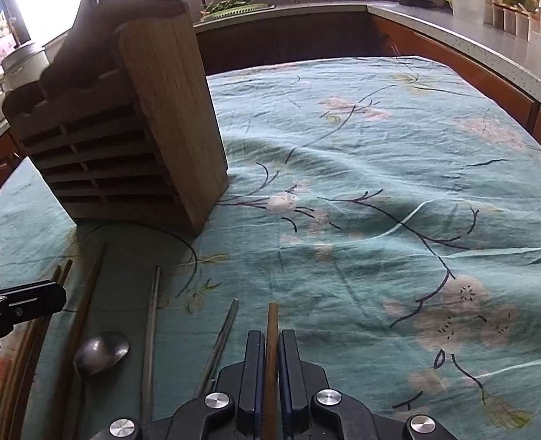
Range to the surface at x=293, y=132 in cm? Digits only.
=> 26.4
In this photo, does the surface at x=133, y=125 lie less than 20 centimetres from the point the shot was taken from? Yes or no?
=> Yes.
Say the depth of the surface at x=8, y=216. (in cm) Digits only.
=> 28.9
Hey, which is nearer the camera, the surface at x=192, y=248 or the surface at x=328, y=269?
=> surface at x=328, y=269
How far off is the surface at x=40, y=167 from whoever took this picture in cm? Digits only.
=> 19.0
